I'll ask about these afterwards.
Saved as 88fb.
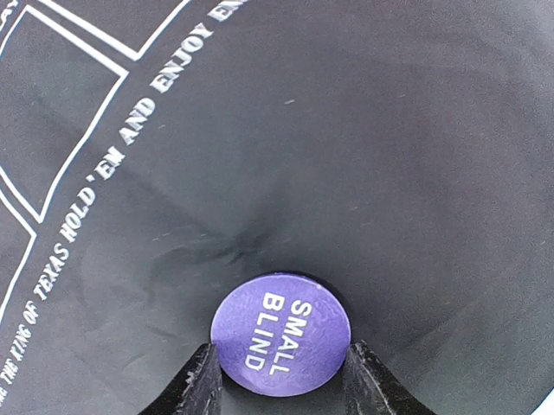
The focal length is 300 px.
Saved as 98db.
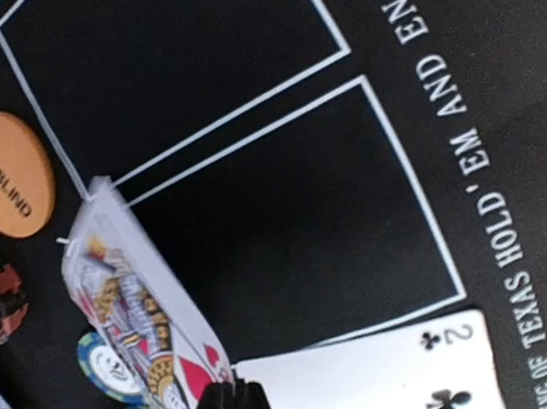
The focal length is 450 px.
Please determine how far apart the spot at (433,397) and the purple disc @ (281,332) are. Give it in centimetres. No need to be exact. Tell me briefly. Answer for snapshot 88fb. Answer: About 8 centimetres.
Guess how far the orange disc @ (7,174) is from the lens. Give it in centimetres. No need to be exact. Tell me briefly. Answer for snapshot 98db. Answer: It's roughly 14 centimetres from the lens.
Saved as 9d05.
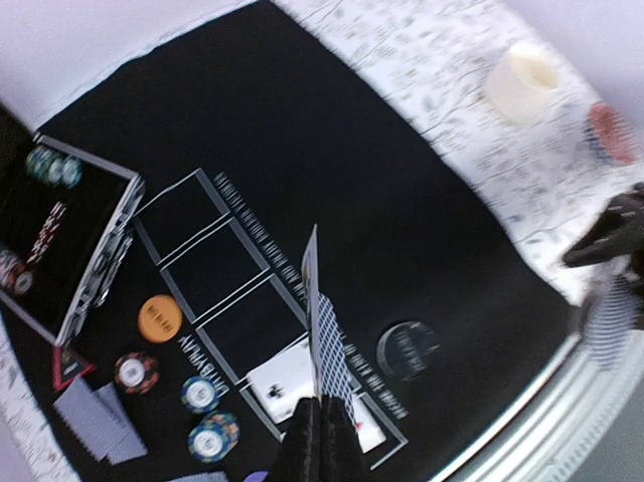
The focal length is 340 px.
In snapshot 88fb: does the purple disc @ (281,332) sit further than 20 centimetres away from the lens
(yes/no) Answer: no
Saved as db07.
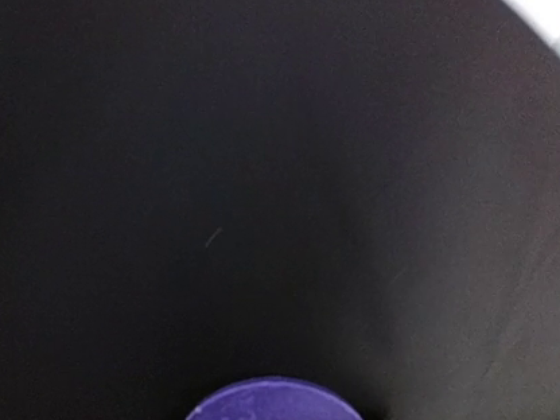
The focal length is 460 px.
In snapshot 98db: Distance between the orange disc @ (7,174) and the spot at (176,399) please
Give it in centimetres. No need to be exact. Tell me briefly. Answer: My estimate is 10 centimetres.
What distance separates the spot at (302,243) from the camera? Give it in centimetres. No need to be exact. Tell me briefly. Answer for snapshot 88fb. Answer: The depth is 9 centimetres.
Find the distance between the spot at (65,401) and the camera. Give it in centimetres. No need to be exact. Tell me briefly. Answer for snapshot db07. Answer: I'd estimate 9 centimetres.
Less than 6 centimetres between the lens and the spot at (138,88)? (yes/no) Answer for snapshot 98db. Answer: no
